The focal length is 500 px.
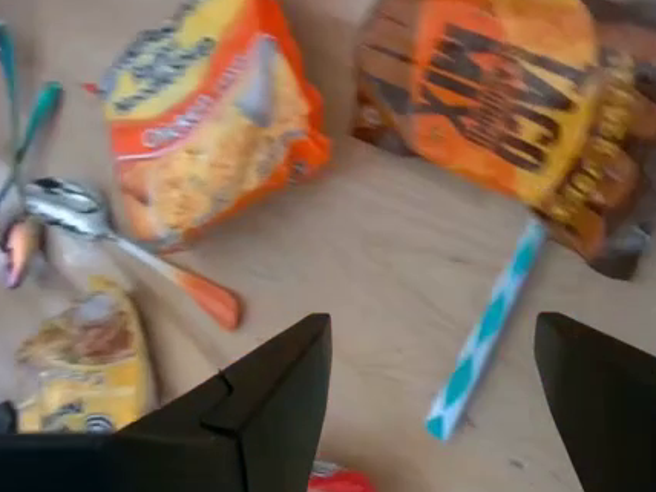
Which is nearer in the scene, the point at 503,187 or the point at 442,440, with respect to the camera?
the point at 503,187

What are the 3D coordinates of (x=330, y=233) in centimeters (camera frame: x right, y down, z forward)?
(0.2, -0.6, 23.6)

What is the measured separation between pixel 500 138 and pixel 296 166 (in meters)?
0.10

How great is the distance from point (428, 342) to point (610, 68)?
4.89 inches

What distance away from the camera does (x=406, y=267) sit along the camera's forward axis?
0.691ft

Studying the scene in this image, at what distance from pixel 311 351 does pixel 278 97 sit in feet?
0.49

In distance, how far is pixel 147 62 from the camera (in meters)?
0.25

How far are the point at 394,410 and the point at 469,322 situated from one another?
0.06 m

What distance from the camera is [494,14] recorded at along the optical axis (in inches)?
5.86

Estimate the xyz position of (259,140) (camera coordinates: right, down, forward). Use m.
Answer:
(-0.029, -0.046, 0.219)

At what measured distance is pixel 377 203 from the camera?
8.57 inches

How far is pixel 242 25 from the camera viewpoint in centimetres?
21.9

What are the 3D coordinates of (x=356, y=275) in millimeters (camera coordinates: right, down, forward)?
(14, 13, 228)

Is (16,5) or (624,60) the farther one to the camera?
(16,5)

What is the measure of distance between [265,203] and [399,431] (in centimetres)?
13.0

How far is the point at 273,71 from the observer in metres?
0.21

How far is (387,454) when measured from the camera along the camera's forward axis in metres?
0.22

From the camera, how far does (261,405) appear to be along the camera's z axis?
0.217ft

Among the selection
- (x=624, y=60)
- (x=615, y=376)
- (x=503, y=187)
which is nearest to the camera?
(x=615, y=376)

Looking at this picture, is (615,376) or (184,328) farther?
(184,328)

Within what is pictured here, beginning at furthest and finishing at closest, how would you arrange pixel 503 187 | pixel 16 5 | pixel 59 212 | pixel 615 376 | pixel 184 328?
pixel 16 5
pixel 59 212
pixel 184 328
pixel 503 187
pixel 615 376

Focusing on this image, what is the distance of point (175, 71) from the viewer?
24.3 centimetres

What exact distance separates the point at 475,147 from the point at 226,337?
18.9cm
